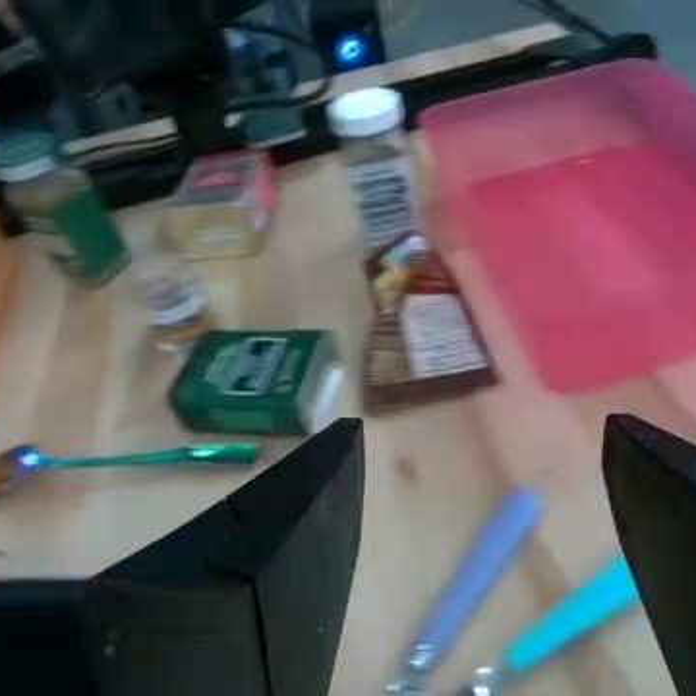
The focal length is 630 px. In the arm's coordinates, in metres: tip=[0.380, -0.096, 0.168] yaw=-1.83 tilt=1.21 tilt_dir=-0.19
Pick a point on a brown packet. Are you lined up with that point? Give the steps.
Brown packet: at (424, 331)
Spot straight below the gripper: below the picture
Gap right in the picture ≈ -0.051 m
Gap up in the picture ≈ 0.234 m
Picture right, in the arm's axes = (cos(yaw), sin(yaw)) = (cos(-1.83), sin(-1.83)) = (-0.256, -0.967)
Picture up, in the arm's axes = (-sin(yaw), cos(yaw)) = (0.967, -0.256)
Move = gap right × picture right + gap up × picture up = -0.051 × (-0.256, -0.967) + 0.234 × (0.967, -0.256) = (0.239, -0.011) m
New position = tip + move = (0.380, -0.096) + (0.239, -0.011) = (0.619, -0.107) m
Distance to move = √(0.239² + (-0.011)²) = 0.239 m
Lined up (within 0.02 m)? 0.239 ≥ 0.02, so no
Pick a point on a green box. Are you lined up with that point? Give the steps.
Green box: at (252, 377)
Spot straight below the gripper: below the picture
Gap right in the picture ≈ -0.143 m
Gap up in the picture ≈ 0.184 m
Picture right, in the arm's axes = (cos(yaw), sin(yaw)) = (cos(-1.83), sin(-1.83)) = (-0.256, -0.967)
Picture up, in the arm's axes = (-sin(yaw), cos(yaw)) = (0.967, -0.256)
Move = gap right × picture right + gap up × picture up = -0.143 × (-0.256, -0.967) + 0.184 × (0.967, -0.256) = (0.215, 0.091) m
New position = tip + move = (0.380, -0.096) + (0.215, 0.091) = (0.595, -0.005) m
Distance to move = √(0.215² + 0.091²) = 0.233 m
Lined up (within 0.02 m)? 0.233 ≥ 0.02, so no
